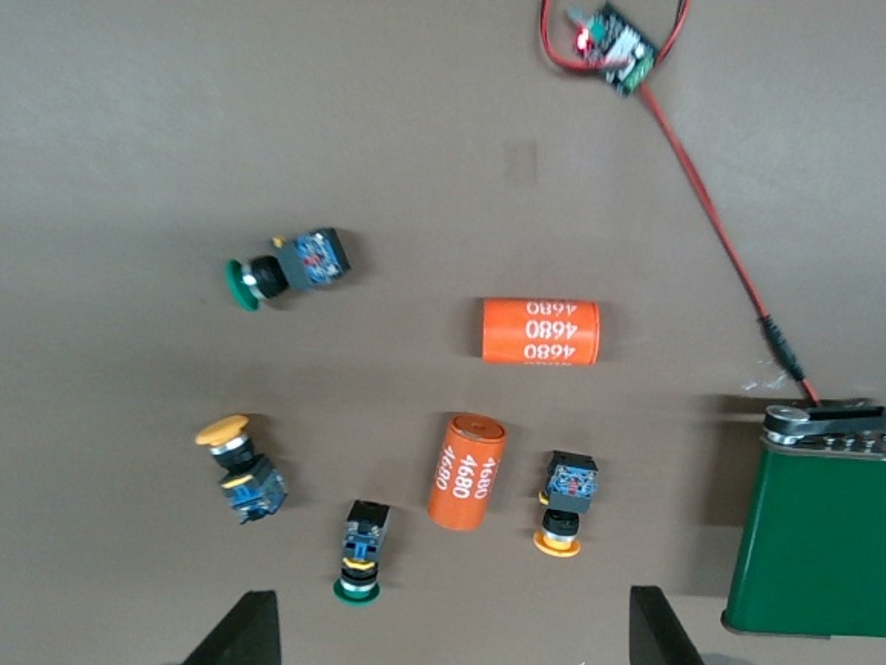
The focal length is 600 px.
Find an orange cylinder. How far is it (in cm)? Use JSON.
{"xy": [472, 449], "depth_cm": 43.5}
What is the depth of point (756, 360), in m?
0.463
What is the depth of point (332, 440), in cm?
47.7
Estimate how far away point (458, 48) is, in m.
0.393
